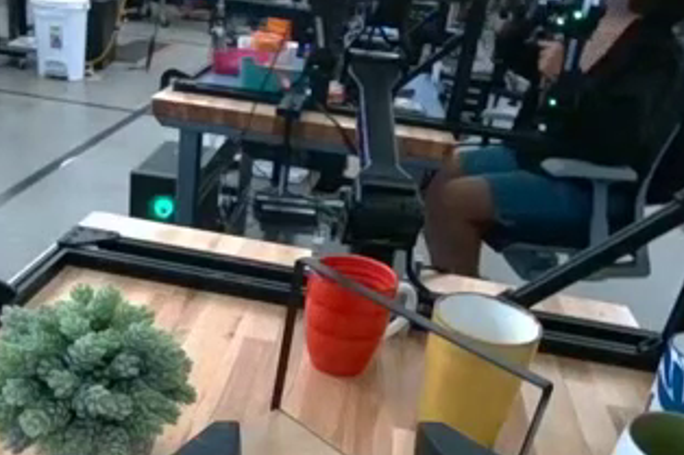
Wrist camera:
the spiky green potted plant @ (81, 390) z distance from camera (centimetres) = 46.5
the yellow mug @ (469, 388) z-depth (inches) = 23.7
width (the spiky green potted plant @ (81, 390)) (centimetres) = 14.2
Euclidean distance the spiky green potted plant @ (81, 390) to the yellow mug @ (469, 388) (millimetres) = 324
